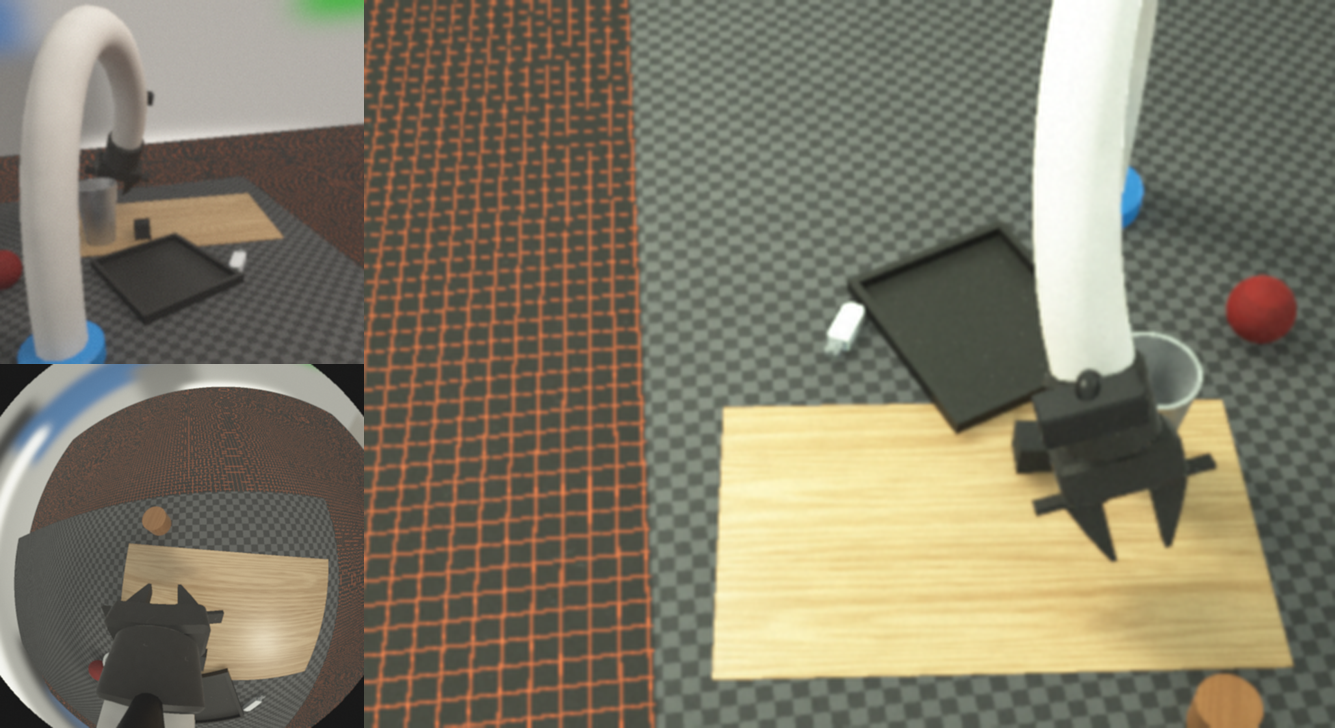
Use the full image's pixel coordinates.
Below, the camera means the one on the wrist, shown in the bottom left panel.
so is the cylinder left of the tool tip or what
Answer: yes
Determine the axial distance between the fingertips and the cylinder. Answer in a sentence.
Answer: Only counting the approach direction, the cylinder is forward of the fingertip plane by 7.6 cm.
